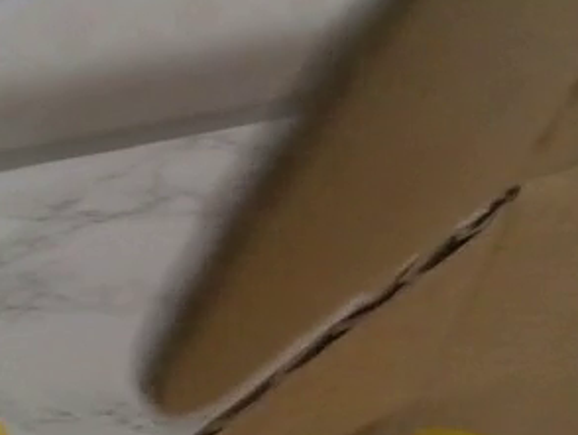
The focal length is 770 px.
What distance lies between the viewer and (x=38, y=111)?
377 mm

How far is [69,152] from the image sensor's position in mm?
377

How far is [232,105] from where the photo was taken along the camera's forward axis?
0.427 meters

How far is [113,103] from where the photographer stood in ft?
1.298

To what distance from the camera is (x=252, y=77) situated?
0.430 metres

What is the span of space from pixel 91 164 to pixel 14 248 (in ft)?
0.208

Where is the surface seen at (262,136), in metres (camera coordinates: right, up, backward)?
(-0.015, 0.042, -0.404)

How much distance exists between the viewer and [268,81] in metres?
0.437

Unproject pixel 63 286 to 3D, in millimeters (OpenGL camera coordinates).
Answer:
(-95, -29, -316)

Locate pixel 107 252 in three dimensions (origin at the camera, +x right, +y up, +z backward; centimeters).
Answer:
(-8.0, -1.6, -33.2)

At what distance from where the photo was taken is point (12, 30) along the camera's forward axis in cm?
34.1

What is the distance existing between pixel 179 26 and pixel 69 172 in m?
0.092

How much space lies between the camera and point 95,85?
385 millimetres

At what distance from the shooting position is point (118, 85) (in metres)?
0.392
